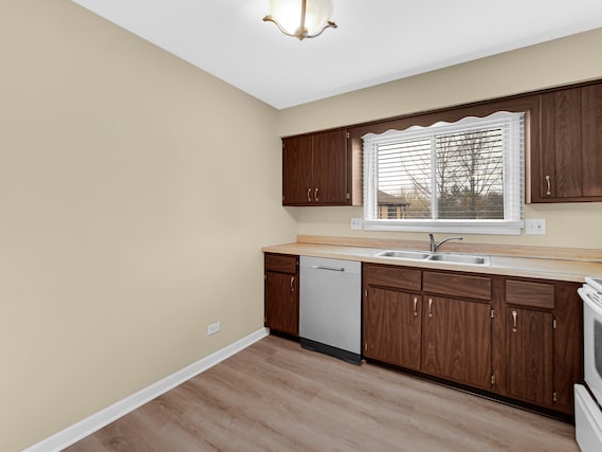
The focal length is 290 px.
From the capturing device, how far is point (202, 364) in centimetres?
242

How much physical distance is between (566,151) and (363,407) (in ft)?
7.36

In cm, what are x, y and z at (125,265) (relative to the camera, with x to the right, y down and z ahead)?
(-115, 26, 194)

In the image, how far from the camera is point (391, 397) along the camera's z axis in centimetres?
199

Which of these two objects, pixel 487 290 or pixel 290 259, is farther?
pixel 290 259

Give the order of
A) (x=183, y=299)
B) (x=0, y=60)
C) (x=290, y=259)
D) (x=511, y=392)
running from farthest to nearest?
(x=290, y=259)
(x=183, y=299)
(x=511, y=392)
(x=0, y=60)

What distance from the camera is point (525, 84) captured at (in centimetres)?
198

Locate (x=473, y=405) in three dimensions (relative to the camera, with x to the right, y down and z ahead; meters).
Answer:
(1.16, 1.20, 1.85)

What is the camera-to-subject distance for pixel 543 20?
1716 millimetres

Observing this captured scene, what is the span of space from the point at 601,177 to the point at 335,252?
1.95 m

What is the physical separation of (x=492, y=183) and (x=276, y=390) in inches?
95.9

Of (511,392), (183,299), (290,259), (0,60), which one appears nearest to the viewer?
(0,60)

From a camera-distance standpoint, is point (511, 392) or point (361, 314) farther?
point (361, 314)

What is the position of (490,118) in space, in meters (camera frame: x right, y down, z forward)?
(1.60, -0.91, 2.33)

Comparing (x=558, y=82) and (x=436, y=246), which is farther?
(x=436, y=246)

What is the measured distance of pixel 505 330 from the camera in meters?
1.81

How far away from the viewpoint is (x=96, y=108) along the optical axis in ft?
5.85

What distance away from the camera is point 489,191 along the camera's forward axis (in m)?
2.40

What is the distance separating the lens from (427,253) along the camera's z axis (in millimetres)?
2494

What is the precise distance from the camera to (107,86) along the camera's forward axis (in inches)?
72.0

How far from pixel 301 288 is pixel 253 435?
50.4 inches

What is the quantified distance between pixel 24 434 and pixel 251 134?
8.42 ft

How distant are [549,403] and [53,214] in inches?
122
